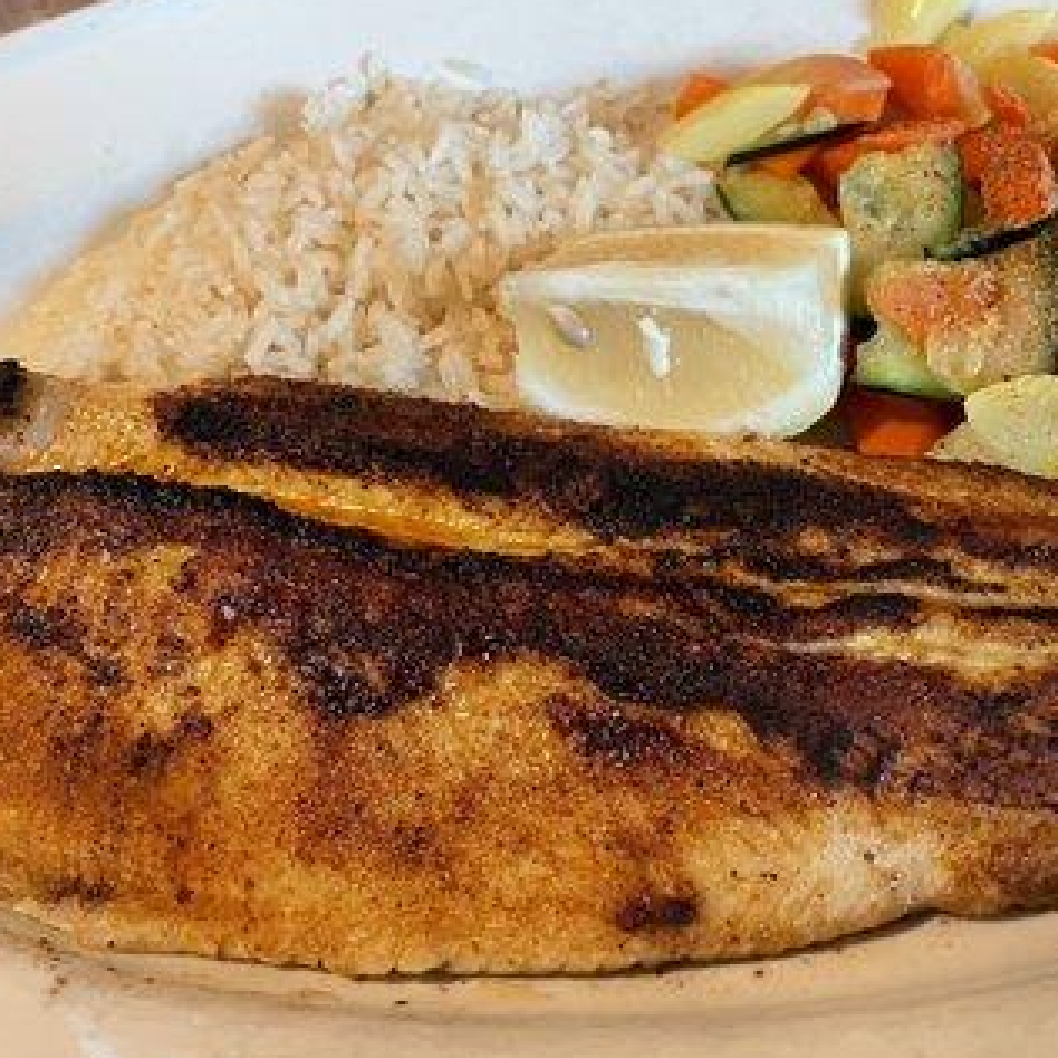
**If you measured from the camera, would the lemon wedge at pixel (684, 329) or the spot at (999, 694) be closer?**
the spot at (999, 694)

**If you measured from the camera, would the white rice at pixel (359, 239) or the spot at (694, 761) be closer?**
the spot at (694, 761)

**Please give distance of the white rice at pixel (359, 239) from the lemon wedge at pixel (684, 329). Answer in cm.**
7.0 cm

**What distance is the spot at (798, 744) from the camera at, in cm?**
35.8 cm

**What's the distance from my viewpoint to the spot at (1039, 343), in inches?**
16.8 in

